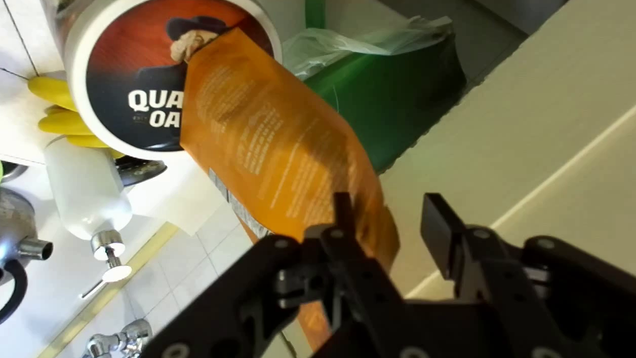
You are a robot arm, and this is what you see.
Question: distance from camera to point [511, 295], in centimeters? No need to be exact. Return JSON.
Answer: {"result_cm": 9}

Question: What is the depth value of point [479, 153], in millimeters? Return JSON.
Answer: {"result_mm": 224}

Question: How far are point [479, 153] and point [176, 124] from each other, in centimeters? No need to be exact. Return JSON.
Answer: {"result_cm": 20}

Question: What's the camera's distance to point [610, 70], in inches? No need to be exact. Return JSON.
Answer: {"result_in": 8}

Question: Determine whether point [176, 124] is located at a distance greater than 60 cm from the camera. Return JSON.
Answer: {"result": false}

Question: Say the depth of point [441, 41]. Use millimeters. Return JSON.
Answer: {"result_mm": 368}

